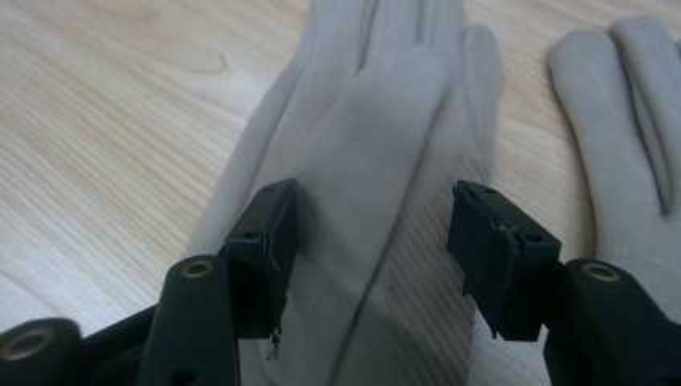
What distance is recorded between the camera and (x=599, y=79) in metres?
0.13

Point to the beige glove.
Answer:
(378, 161)

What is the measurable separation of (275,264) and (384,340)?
36 millimetres

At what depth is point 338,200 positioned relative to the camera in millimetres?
99

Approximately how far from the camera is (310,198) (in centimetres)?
9.9

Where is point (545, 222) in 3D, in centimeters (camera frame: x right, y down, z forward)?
(6.9, 1.0, 11.7)

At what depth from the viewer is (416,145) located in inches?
4.28

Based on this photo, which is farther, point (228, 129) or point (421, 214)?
point (228, 129)

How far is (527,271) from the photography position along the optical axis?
6.6 cm

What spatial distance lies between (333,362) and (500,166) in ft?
0.28

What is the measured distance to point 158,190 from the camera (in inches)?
4.58

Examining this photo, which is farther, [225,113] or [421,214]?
[225,113]

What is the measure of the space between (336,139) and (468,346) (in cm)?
6.7

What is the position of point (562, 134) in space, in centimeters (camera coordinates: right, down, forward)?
(8.4, -2.2, 13.1)

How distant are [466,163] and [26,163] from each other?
0.15 m

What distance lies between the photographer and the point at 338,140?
10.7cm

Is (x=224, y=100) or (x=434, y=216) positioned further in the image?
(x=224, y=100)

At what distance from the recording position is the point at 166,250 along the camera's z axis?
4.28 inches
